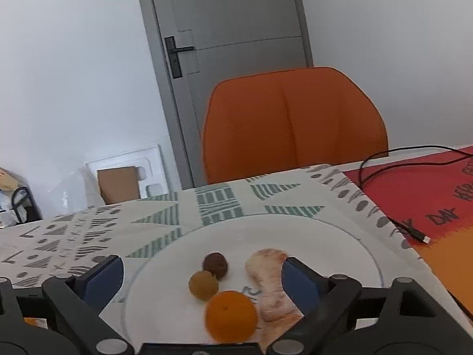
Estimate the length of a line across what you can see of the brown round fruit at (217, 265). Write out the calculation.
Physical size ≈ 2.6 cm
Edges: (204, 257), (227, 272)
Size in the image = √((227 − 204)² + (272 − 257)²) = 27 px
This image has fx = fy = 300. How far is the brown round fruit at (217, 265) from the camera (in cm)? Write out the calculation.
Distance from the camera = focal length × physical size / size in the image = 300 × 2.6 / 27 = 28.9 cm
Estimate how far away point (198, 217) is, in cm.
41.0
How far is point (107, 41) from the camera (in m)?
1.464
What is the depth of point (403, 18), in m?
0.680
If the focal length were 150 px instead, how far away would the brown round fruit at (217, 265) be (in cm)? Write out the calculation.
Distance from the camera = focal length × physical size / size in the image = 150 × 2.6 / 27 = 14.4 cm
